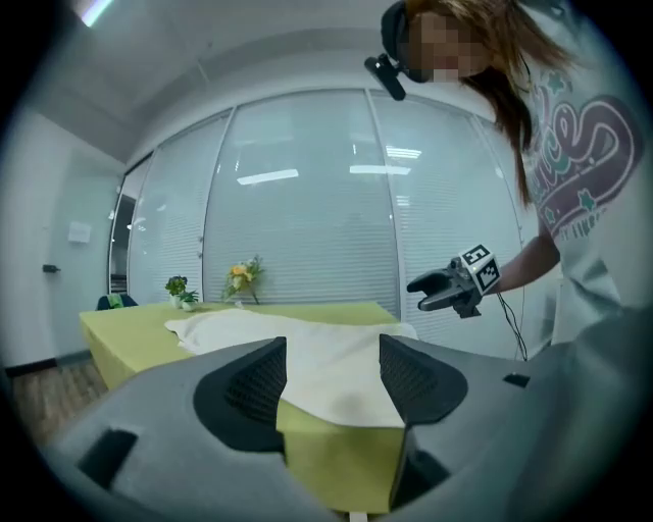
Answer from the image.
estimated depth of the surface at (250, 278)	68.3 cm.
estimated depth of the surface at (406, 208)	73.9 cm.
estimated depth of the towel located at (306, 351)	26.3 cm.
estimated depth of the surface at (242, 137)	81.5 cm.
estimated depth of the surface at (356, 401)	14.3 cm.
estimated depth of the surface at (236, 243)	74.4 cm.
